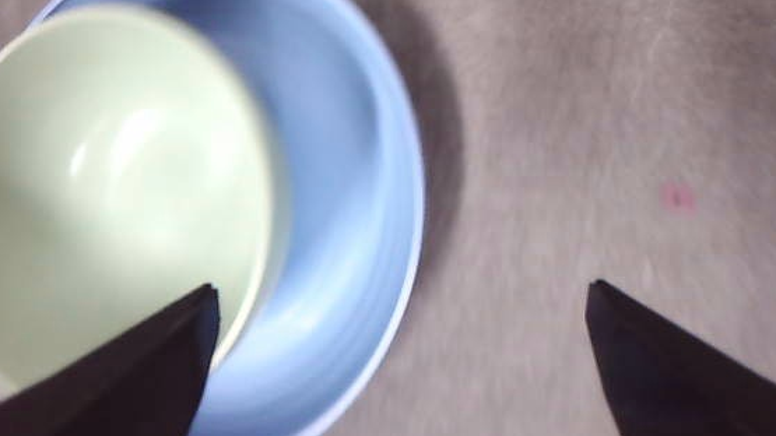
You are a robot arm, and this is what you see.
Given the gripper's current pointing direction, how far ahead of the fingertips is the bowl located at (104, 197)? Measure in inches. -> 5.8 in
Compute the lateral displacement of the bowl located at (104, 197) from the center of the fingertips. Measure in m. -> Left by 0.130 m
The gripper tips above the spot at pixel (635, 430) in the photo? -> Yes
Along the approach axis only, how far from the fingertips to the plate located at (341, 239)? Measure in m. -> 0.110 m
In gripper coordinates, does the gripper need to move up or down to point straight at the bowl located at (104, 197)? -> Down
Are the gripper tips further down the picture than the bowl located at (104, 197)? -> Yes
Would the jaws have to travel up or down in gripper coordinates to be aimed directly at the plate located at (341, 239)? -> Down
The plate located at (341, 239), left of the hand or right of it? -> Left
